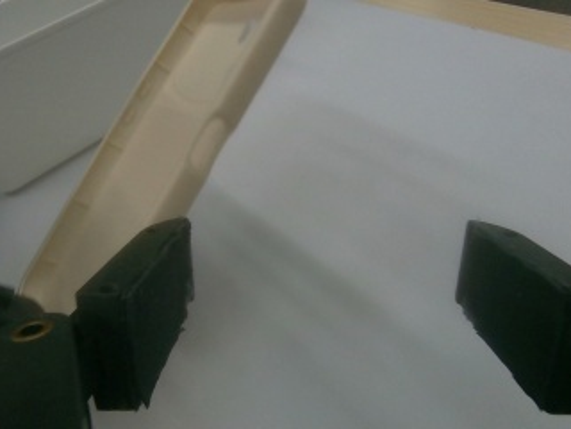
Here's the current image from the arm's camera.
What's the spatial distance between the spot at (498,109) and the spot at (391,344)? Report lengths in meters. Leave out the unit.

0.189

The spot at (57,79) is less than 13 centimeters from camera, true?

no

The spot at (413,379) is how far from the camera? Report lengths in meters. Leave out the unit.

0.174

